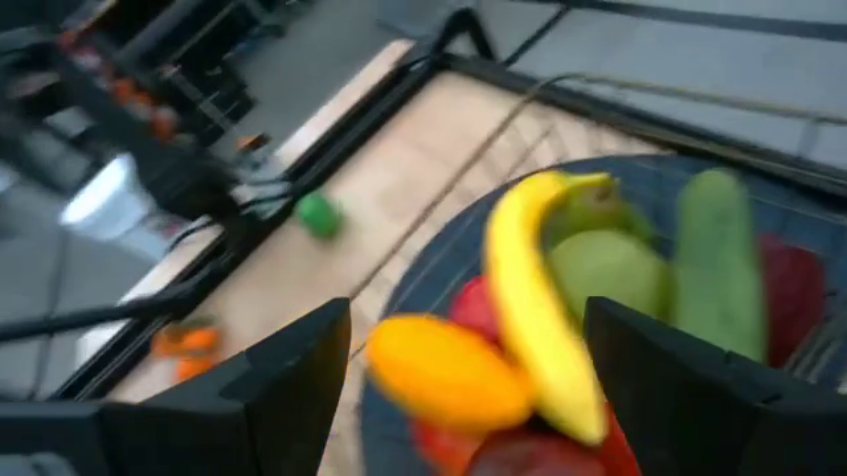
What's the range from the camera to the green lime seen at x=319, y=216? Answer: 19.9 inches
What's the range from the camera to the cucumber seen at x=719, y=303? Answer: 7.5 inches
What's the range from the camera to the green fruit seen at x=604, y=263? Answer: 9.0 inches
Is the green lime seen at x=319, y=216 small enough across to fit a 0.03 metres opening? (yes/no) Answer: No
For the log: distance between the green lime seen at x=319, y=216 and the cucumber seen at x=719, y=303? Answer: 16.1 inches
